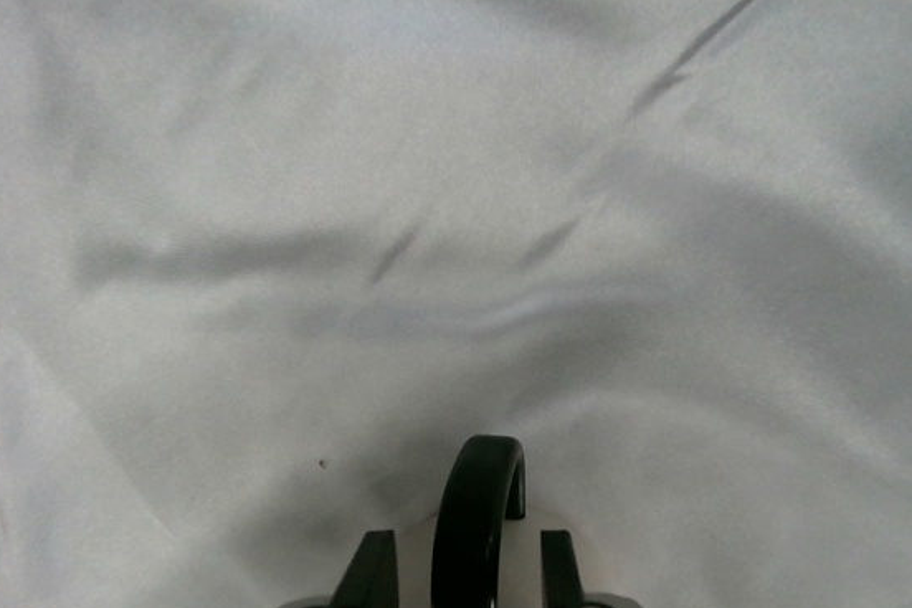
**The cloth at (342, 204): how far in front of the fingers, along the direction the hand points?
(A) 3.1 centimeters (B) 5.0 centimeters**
(B) 5.0 centimeters

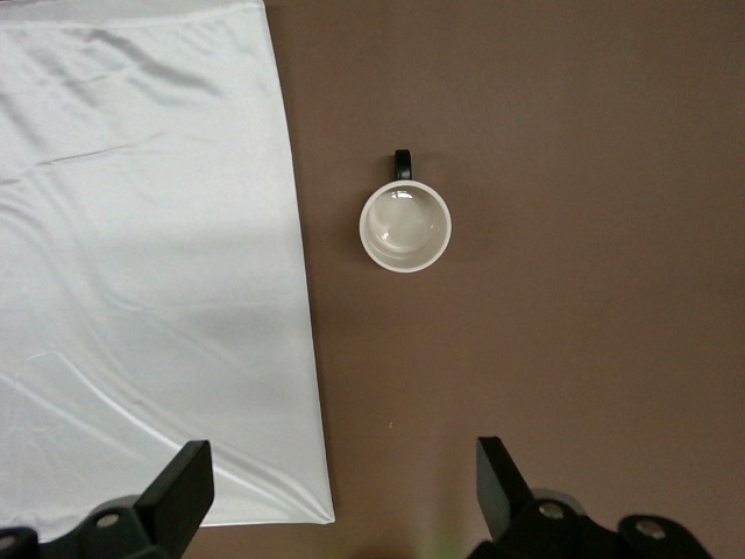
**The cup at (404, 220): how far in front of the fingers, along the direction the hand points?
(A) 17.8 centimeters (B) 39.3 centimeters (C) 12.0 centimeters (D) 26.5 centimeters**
(B) 39.3 centimeters

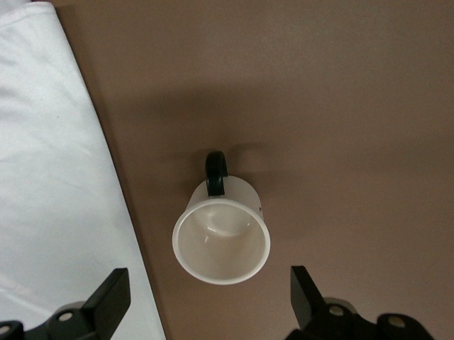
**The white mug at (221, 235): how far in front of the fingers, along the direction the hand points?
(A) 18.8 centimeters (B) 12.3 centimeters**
(A) 18.8 centimeters

